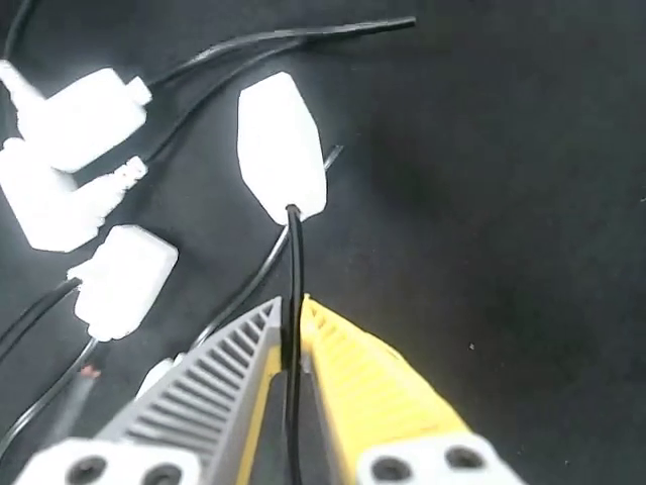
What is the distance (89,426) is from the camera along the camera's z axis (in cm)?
23.8

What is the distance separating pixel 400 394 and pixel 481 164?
0.498 feet

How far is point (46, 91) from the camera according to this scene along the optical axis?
0.733 ft

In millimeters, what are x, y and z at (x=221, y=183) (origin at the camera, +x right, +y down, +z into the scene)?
(-44, -26, 222)

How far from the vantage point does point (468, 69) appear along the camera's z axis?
0.209m

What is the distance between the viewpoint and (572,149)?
0.687 feet

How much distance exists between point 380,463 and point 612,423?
20.7 centimetres

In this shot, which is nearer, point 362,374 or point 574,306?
point 362,374

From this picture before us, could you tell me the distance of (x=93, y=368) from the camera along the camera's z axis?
235mm

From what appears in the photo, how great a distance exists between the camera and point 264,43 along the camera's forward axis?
8.43 inches

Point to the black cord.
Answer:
[295, 252]

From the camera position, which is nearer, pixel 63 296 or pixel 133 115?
pixel 133 115

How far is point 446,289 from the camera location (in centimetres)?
22.0

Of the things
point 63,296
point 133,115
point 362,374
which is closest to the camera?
point 362,374

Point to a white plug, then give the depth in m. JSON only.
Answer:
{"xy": [280, 147], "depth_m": 0.133}

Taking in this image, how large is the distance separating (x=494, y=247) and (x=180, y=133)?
0.520 feet

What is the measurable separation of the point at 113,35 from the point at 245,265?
12.6 cm

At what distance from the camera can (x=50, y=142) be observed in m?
0.199

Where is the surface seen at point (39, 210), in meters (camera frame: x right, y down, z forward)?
(-0.119, -0.011, 0.201)
